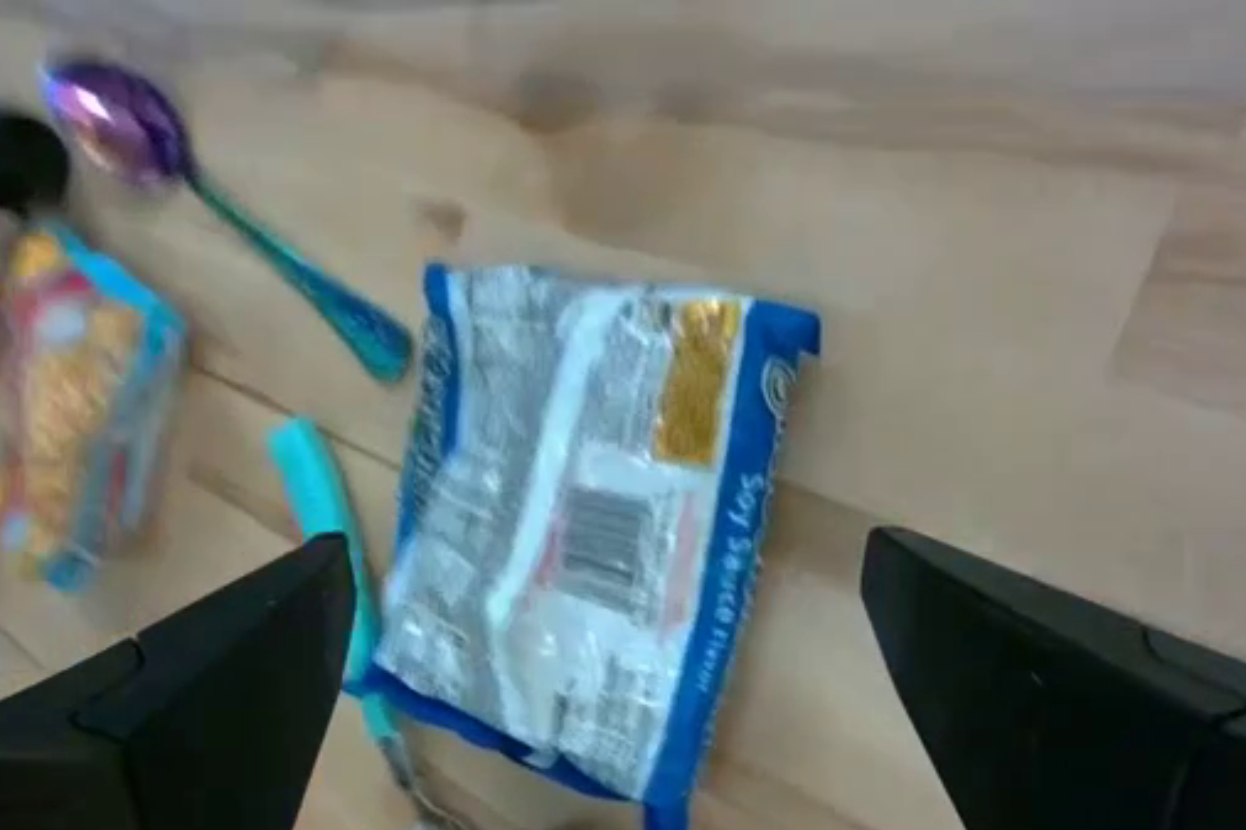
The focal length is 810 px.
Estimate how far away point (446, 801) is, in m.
0.26
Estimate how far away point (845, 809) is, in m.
0.20
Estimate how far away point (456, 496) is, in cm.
22.2
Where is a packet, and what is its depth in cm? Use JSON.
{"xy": [604, 385], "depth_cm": 18.9}
